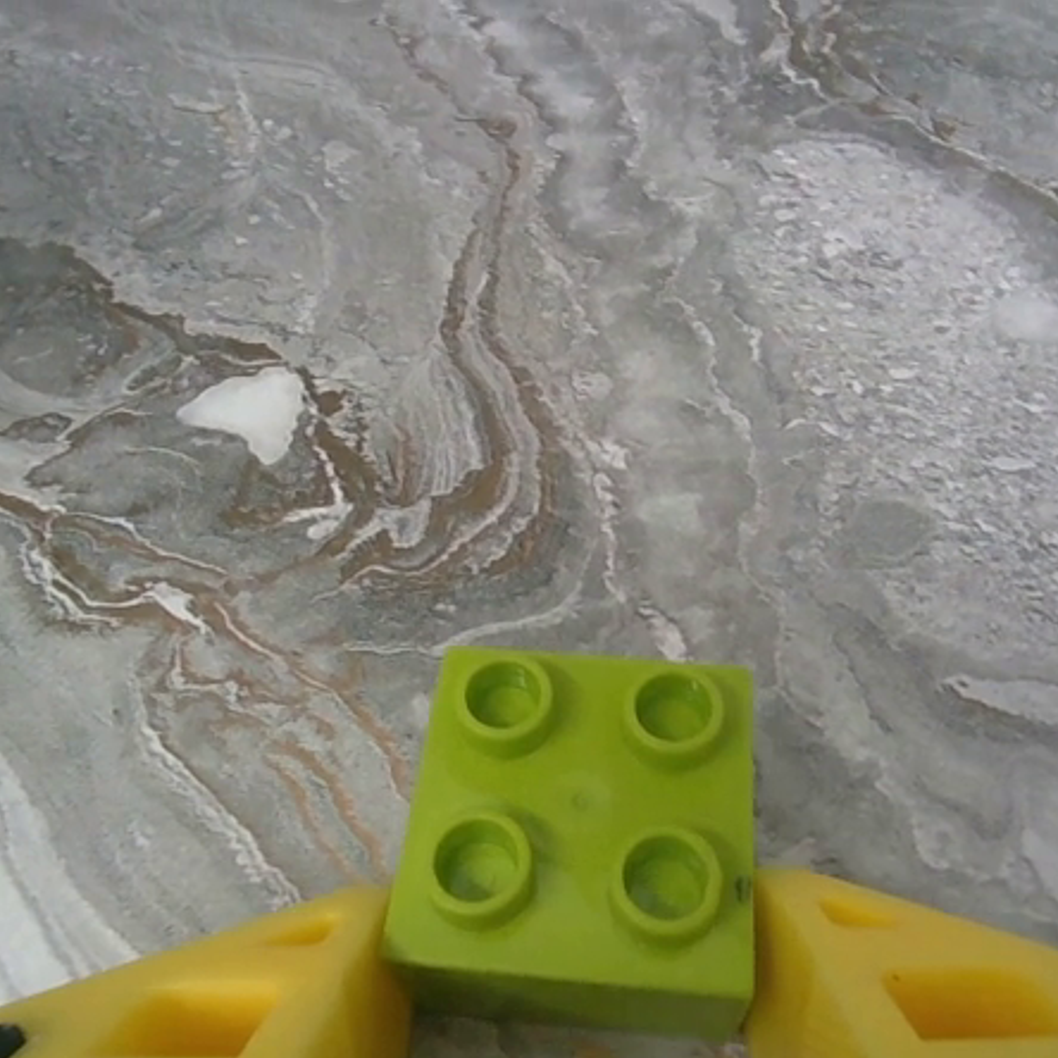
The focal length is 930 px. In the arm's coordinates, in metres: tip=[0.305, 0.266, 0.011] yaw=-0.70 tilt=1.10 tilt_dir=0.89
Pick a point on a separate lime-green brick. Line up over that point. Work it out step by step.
Separate lime-green brick: at (575, 868)
Where the gripper would land: (576, 922)
Offset right in the image ≈ 0.001 m
Offset up in the image ≈ -0.001 m
Image right, in the arm's axes = (cos(yaw), sin(yaw)) = (cos(-0.70), sin(-0.70)) = (0.765, -0.644)
Image up, in the arm's axes = (-sin(yaw), cos(yaw)) = (0.644, 0.765)
Move = offset right × image right + offset up × image up = 0.001 × (0.765, -0.644) + (-0.001) × (0.644, 0.765) = (0.000, -0.001) m
Target = tip + move = (0.305, 0.266) + (0.000, -0.001) = (0.305, 0.265) m
Length of the move = √(0.000² + (-0.001)²) = 0.001 m
Already lined up (within 0.02 m)? 0.001 < 0.02, so yes
